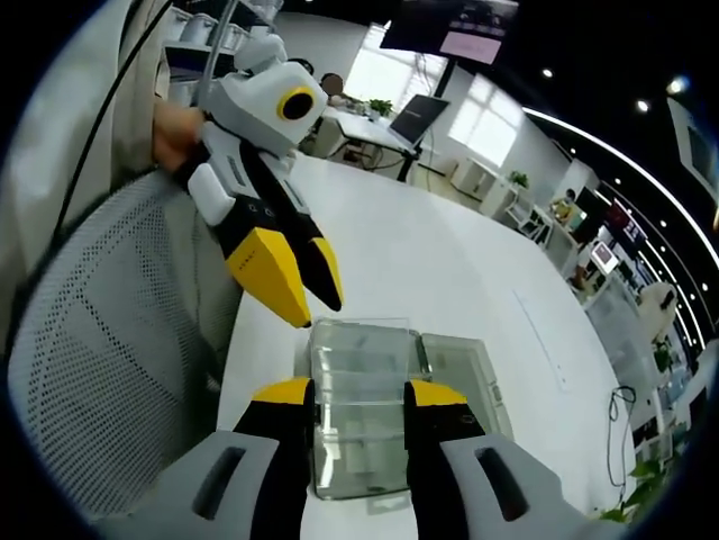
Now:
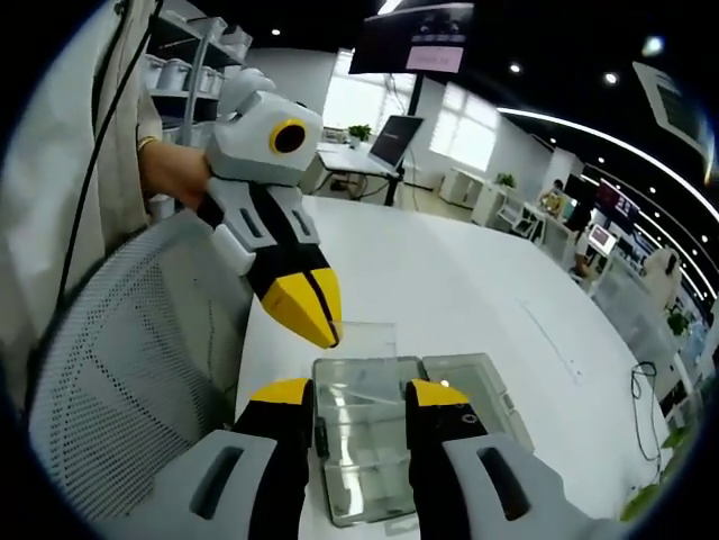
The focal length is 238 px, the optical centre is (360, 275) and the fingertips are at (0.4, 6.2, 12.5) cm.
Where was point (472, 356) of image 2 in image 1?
[467, 340]
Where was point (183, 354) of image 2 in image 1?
[178, 306]
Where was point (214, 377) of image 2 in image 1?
[205, 332]
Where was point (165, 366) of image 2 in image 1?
[159, 316]
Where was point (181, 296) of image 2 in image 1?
[182, 244]
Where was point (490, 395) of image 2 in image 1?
[479, 383]
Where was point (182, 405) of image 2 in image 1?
[170, 356]
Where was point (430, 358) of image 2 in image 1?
[428, 335]
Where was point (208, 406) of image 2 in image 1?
[196, 359]
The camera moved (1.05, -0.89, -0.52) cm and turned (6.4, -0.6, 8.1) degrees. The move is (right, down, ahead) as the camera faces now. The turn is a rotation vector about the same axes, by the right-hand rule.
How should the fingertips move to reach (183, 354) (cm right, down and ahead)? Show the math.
Same point in image 1: (178, 306)
Lens distortion: too large to triangulate
Estimated depth ≈ 19.7 cm
Right of the camera ≈ -19.4 cm
Down from the camera ≈ 8.7 cm
Offset = (right, down, depth) - fingertips = (-19.4, 8.7, 19.7) - (0.4, 6.2, 12.5) = (-19.8, 2.5, 7.2) cm
Is that point where the fingertips would close? no
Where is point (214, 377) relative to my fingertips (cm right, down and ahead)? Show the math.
Same point in image 1: (205, 332)
Lens distortion: too large to triangulate
Estimated depth ≈ 23.4 cm
Right of the camera ≈ -18.1 cm
Down from the camera ≈ 12.7 cm
Offset = (right, down, depth) - fingertips = (-18.1, 12.7, 23.4) - (0.4, 6.2, 12.5) = (-18.5, 6.5, 10.9) cm
Is that point where the fingertips would close? no
